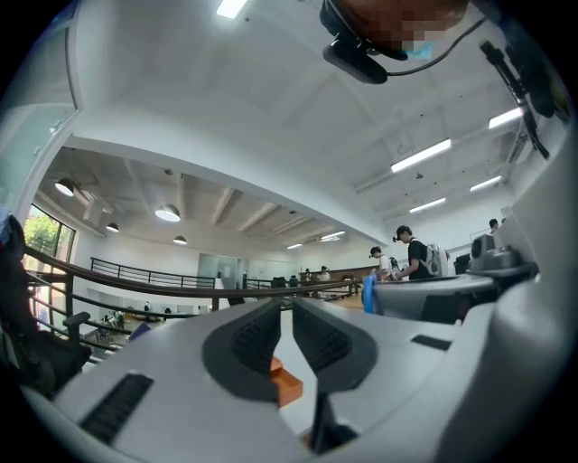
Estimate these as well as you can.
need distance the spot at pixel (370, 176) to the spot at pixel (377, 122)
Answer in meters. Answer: 1.61
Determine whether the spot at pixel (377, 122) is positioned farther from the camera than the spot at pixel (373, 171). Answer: No.
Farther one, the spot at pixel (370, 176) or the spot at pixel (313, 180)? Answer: spot at pixel (370, 176)
